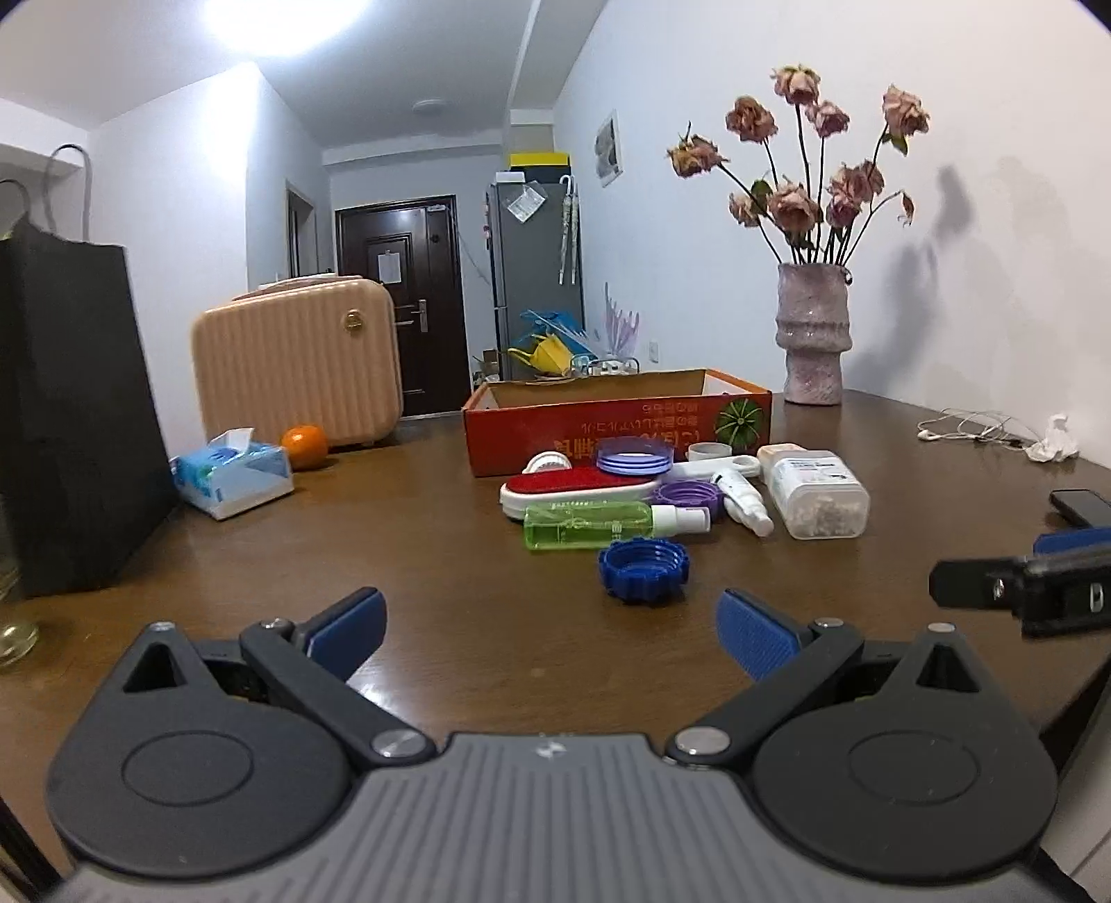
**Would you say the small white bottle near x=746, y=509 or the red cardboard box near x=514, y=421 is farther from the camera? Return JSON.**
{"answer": "red cardboard box"}

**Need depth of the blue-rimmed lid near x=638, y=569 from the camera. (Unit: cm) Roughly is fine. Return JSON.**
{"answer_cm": 29}

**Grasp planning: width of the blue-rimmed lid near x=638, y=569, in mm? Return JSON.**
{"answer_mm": 52}

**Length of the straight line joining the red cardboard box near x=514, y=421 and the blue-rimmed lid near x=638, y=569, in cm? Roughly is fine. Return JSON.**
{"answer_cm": 26}

